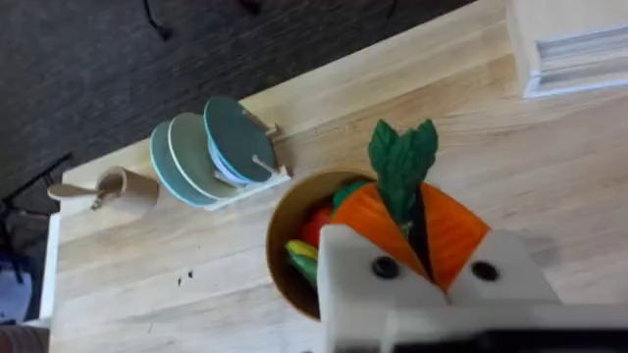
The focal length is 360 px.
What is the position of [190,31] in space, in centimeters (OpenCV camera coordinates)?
(-67.8, -83.5, 201.3)

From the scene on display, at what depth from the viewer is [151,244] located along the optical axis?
51.4 centimetres

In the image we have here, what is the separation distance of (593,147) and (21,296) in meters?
2.393

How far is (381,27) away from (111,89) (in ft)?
5.248

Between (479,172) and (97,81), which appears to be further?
(97,81)

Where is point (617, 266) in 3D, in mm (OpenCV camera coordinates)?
(274, 77, 319)

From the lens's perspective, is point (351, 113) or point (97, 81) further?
point (97, 81)

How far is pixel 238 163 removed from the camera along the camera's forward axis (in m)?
0.395

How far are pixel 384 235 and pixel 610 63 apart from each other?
1.254 ft

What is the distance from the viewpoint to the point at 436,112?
423mm

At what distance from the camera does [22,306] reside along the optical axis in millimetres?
1818

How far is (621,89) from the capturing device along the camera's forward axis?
1.182 ft

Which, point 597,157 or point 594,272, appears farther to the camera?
point 597,157

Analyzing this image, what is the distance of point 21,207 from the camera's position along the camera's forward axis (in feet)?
6.862

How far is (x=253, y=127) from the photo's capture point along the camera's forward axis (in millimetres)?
451

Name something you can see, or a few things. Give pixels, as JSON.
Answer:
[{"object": "vegetable", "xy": [402, 162]}]

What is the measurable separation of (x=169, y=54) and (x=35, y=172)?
108.8 cm

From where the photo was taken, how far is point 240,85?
1761 millimetres
